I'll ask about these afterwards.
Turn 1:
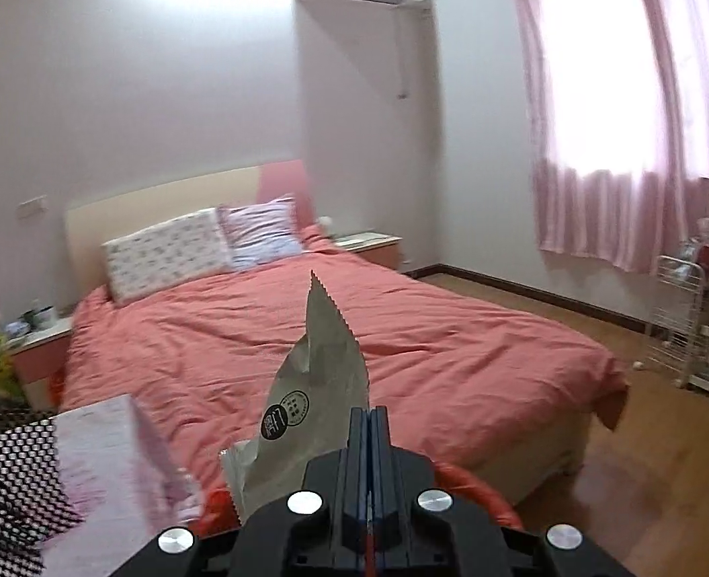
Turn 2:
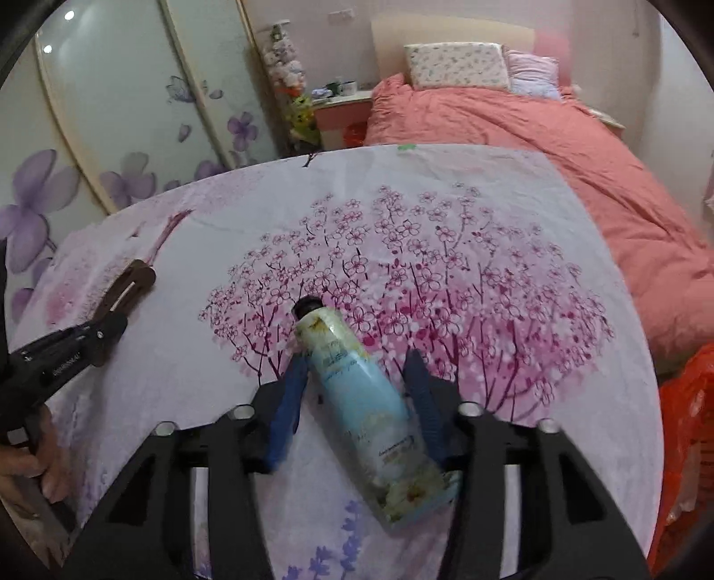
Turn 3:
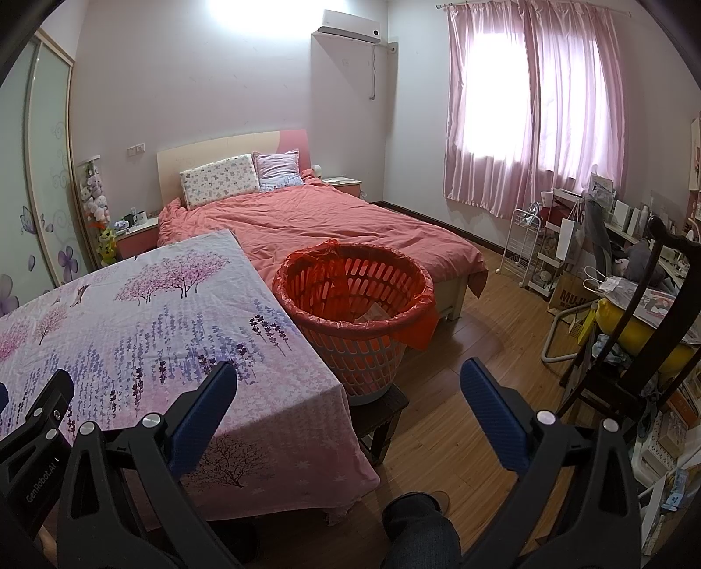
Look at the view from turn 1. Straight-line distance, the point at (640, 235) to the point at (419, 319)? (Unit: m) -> 1.36
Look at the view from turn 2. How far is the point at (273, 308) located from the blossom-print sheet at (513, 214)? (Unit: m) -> 0.18
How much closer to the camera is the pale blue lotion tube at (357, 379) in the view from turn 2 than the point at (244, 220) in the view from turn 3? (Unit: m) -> 1.37
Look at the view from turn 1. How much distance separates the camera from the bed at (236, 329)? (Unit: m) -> 1.37
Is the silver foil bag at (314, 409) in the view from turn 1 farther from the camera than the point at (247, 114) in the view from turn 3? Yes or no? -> No
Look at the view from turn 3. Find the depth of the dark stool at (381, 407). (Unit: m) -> 0.50
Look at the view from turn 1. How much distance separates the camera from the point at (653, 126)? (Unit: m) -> 1.53
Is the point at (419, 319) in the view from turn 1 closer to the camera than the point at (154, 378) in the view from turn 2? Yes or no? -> No
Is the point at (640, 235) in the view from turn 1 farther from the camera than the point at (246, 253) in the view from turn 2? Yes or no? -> Yes
